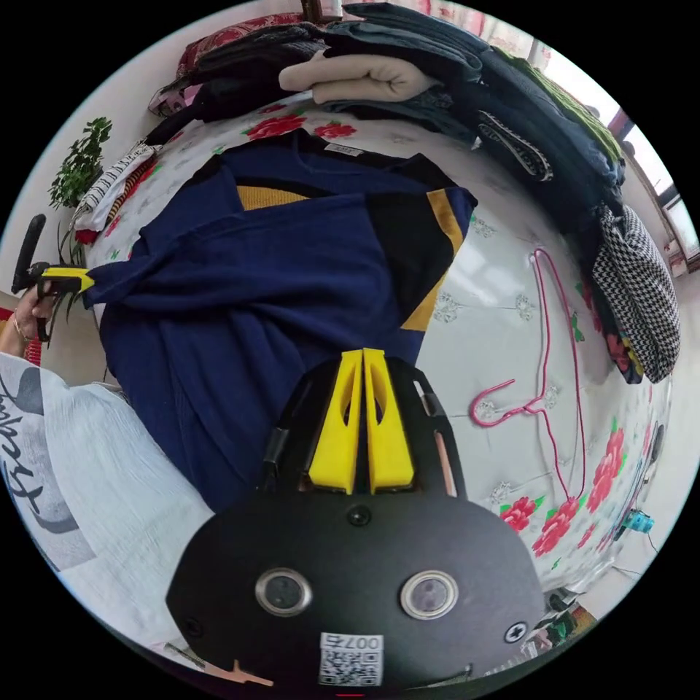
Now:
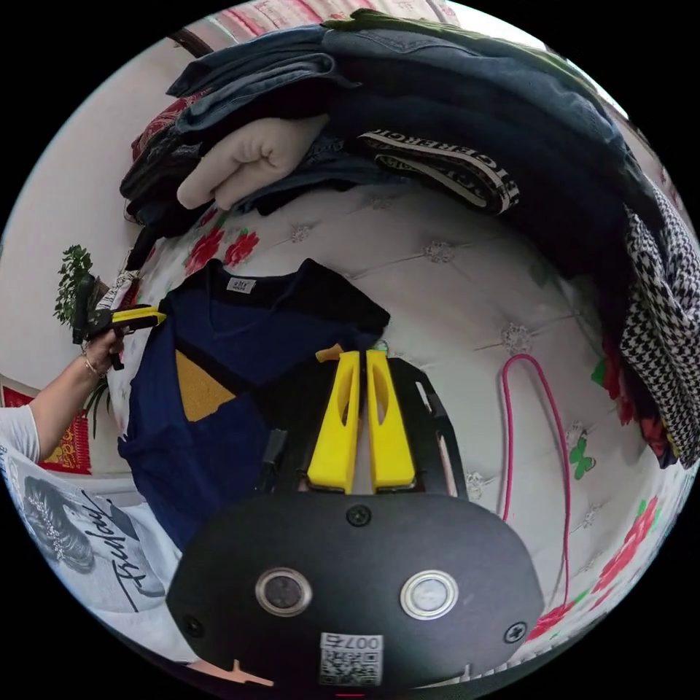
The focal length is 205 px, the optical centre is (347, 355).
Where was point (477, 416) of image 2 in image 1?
[523, 270]
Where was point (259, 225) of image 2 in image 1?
[354, 123]
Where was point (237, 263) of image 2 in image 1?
[333, 138]
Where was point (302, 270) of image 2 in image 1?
[415, 158]
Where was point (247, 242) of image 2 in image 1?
[342, 129]
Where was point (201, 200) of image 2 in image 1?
[300, 86]
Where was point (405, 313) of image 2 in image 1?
[482, 206]
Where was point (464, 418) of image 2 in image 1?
[516, 268]
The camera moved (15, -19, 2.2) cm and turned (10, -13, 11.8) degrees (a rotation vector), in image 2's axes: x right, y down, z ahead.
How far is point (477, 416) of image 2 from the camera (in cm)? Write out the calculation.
Match in image 1: (523, 270)
Lens distortion: too large to triangulate
Estimated depth ≈ 15.1 cm
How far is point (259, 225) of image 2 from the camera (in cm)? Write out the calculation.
Match in image 1: (354, 123)
Lens distortion: too large to triangulate
Estimated depth ≈ 31.4 cm
